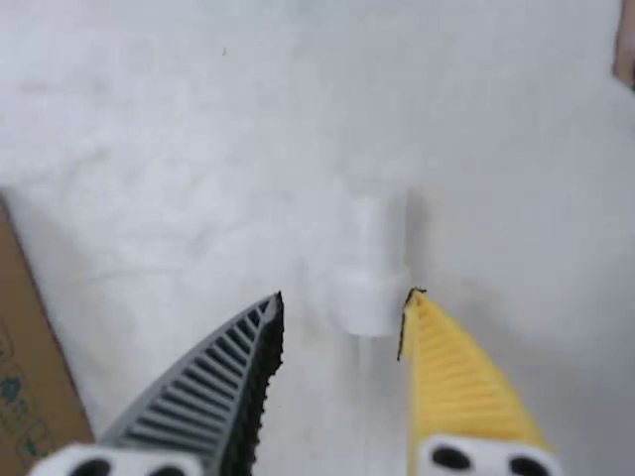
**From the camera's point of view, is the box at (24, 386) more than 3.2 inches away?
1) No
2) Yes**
2)

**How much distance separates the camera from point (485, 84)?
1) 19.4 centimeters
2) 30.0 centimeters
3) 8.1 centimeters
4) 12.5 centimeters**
4)

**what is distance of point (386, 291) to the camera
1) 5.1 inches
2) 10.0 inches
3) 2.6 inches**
1)

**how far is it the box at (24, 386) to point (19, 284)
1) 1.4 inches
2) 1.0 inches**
1)

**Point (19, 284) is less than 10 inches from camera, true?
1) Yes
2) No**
1)

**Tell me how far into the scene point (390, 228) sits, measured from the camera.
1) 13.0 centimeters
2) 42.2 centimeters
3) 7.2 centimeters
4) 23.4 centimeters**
1)

